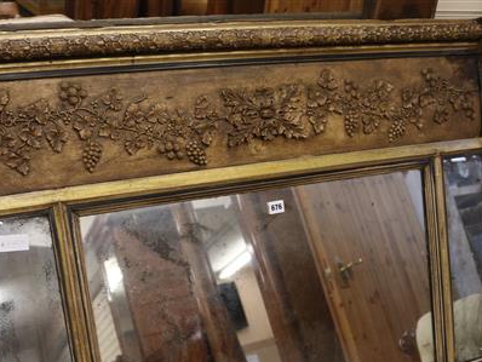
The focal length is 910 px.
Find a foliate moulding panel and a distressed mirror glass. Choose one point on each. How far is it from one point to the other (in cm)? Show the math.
Foliate moulding panel: at (205, 118), depth ≈ 176.7 cm
Distressed mirror glass: at (257, 304), depth ≈ 186.5 cm
Gap in the image plane ≈ 38.0 cm
Depth gap = 186.5 - 176.7 = 9.8 cm
Straight-line distance = √(gap in the image plane² + depth gap²) = √(38.0² + 9.8²) = 39.2 cm
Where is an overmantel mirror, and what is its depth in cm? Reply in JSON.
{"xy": [204, 235], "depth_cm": 181.9}
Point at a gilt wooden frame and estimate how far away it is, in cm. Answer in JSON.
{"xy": [199, 172], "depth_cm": 177.2}
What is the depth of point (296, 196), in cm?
188.4
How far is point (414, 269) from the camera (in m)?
2.011
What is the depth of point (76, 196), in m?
1.687
